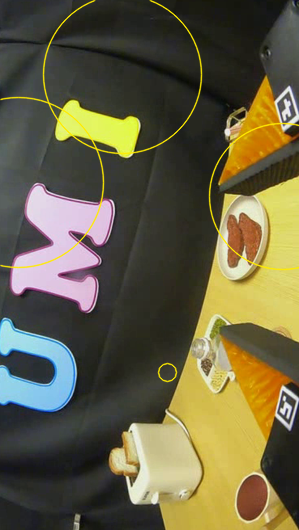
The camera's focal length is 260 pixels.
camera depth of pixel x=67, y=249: 0.729 m
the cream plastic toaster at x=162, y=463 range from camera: 0.474 m
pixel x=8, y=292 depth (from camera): 0.695 m
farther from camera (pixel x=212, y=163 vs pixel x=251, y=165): pixel x=212, y=163
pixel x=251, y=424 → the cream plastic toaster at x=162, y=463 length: 0.246 m
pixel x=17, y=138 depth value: 0.670 m
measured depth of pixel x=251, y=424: 0.388 m
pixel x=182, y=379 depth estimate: 0.721 m
